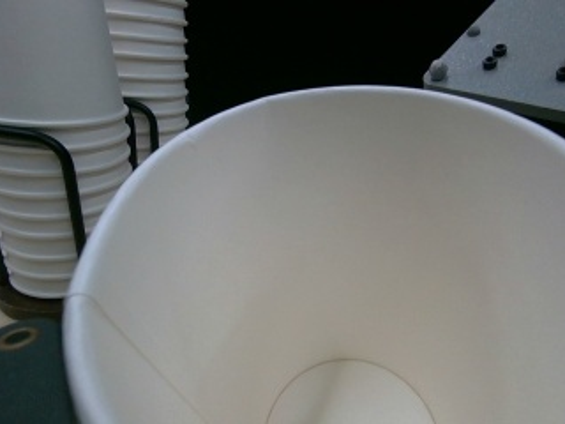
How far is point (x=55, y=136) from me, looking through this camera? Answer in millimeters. 223 mm
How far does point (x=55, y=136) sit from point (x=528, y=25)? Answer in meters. 0.237 m
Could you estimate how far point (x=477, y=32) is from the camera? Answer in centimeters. 13.9 cm
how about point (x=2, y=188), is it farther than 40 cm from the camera no
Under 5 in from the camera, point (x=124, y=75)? no
